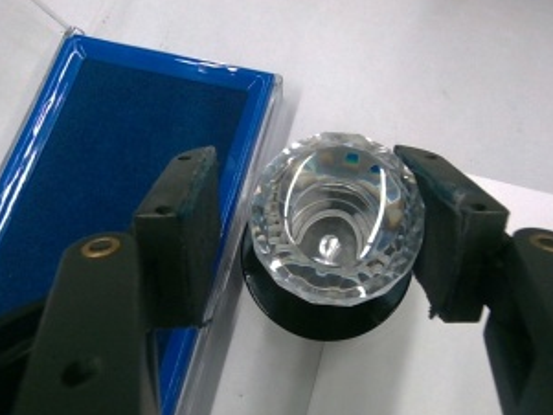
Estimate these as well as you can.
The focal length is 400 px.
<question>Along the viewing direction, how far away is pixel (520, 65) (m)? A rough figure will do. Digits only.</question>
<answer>0.16</answer>
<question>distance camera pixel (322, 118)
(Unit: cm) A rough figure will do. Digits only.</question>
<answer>16</answer>
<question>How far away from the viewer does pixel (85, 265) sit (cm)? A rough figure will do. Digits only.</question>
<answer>7</answer>
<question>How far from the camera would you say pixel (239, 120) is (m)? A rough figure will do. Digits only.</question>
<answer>0.14</answer>
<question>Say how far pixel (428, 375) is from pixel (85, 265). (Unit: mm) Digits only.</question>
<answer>111</answer>
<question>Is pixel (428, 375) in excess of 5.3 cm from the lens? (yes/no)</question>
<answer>Yes</answer>
